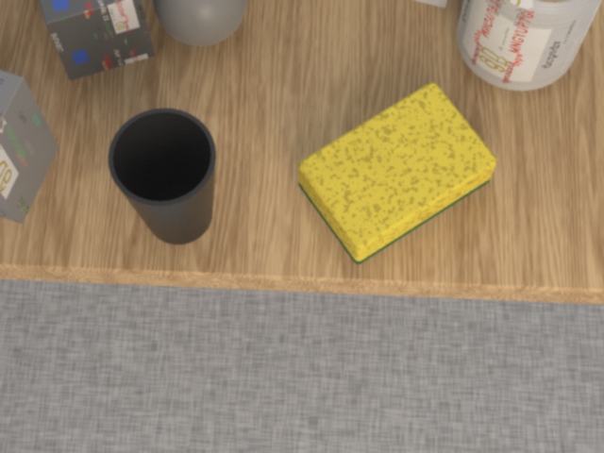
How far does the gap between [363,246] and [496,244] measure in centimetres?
10.0

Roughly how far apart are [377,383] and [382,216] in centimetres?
71.2

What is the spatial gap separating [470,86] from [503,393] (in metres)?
0.69

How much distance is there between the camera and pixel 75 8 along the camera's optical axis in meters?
0.69

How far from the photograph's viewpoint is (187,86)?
75.3cm

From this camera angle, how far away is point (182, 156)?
0.68 m

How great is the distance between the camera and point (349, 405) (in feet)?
4.42

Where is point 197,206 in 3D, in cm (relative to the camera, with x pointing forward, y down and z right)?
(64.4, -1.3, -6.5)

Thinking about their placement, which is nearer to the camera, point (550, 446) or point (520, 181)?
point (520, 181)

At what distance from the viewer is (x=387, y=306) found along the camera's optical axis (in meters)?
1.40

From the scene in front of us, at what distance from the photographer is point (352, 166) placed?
0.69 meters

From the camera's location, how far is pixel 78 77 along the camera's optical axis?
2.473ft

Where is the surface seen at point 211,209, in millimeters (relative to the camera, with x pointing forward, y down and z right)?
(694, -11, -60)

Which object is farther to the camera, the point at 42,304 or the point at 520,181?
the point at 42,304

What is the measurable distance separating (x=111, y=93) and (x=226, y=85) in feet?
0.27

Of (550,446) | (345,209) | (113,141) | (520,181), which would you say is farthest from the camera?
(550,446)

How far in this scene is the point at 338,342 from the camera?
1377mm
